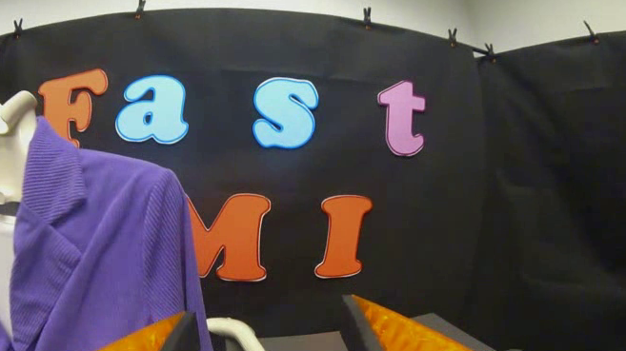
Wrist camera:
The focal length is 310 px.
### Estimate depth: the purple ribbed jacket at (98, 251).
~0.225 m

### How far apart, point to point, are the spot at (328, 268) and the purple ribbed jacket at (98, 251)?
~0.837 m

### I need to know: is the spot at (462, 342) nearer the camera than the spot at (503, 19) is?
yes

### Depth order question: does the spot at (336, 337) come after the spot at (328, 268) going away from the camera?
no

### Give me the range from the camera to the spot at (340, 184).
~0.988 m

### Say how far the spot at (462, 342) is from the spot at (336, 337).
~0.302 m

